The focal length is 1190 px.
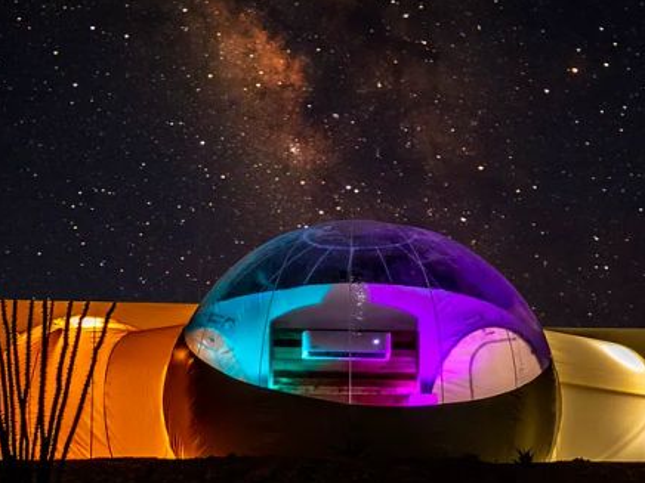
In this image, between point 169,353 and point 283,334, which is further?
point 169,353

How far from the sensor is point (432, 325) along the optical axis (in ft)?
28.6

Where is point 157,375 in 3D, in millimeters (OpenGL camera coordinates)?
(-1573, -1285, -11480)

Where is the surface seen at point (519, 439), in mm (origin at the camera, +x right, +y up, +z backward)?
(1408, -1413, -8497)

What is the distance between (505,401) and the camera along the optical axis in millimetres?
8503

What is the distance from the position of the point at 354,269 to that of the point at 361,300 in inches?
11.4

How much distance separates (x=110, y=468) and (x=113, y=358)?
4867 millimetres

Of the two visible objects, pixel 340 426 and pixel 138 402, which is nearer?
pixel 340 426

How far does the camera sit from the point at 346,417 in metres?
8.13

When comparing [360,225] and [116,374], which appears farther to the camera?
[116,374]

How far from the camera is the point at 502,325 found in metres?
8.98

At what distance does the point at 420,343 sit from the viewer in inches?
339

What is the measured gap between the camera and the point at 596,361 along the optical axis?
500 inches

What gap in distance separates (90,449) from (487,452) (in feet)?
14.7

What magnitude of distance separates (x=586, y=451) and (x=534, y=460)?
3.74m

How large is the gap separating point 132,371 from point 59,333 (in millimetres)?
1087

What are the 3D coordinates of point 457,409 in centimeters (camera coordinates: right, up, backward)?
(94, -117, -831)

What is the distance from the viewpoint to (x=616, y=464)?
730cm

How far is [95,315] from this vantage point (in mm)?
12754

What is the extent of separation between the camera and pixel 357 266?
8.93 m

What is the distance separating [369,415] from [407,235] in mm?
1822
